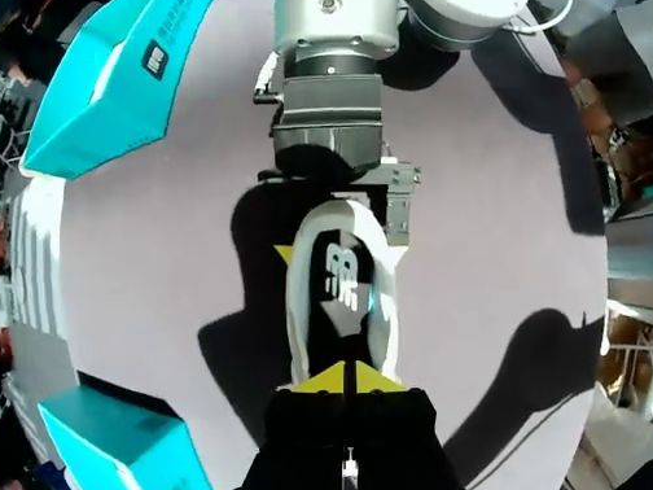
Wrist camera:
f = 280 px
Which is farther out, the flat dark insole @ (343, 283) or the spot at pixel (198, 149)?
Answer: The spot at pixel (198, 149)
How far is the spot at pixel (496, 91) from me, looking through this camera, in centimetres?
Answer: 27.9 centimetres
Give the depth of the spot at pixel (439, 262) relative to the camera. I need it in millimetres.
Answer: 277 millimetres
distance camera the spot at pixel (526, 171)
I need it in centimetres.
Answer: 26.8 centimetres
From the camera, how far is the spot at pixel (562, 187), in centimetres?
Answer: 25.9 centimetres
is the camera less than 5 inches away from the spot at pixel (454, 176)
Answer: No
